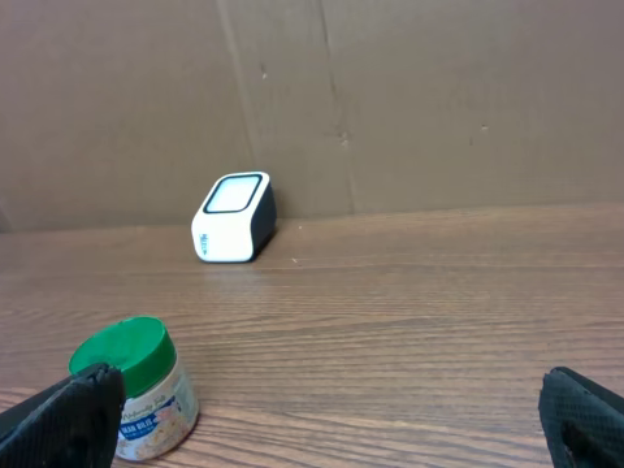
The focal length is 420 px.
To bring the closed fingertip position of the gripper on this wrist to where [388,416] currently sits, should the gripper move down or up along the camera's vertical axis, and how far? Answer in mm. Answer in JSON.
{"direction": "down", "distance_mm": 100}

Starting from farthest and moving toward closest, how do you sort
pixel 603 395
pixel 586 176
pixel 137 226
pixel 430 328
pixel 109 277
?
pixel 137 226 > pixel 109 277 > pixel 586 176 > pixel 430 328 > pixel 603 395

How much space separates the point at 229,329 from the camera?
0.446 metres

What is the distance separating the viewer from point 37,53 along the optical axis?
0.718 meters

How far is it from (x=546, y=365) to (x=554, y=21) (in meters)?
0.393

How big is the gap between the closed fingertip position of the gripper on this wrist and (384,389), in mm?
257

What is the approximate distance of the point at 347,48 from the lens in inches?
21.81

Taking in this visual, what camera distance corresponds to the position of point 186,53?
2.069ft

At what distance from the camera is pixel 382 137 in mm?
592

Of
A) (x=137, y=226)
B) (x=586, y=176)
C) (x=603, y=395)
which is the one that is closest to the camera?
(x=603, y=395)

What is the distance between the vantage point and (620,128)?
1.611 feet

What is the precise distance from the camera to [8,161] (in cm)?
86.0

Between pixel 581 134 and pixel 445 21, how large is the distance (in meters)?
0.223

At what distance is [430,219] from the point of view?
58.9 centimetres

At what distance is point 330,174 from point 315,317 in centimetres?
27.5

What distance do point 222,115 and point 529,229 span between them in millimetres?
469

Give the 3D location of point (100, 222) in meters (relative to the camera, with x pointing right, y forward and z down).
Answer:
(-0.412, 0.854, -0.022)

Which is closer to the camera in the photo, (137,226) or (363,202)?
(363,202)

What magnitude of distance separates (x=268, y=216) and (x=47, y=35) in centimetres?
46.9

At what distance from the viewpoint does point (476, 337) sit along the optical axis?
36.1 cm

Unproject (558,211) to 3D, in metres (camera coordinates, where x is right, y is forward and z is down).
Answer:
(0.329, 0.539, -0.030)

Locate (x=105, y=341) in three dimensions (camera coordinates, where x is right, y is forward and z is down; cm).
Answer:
(-14.9, 31.6, 7.8)

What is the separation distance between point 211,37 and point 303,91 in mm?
152

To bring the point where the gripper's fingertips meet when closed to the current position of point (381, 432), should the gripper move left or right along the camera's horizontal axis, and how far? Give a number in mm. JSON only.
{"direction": "right", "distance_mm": 43}

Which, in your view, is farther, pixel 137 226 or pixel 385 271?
pixel 137 226

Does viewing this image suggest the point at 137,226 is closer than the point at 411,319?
No

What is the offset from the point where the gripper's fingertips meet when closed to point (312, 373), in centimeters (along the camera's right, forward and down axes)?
(-0.5, 26.9, 8.6)
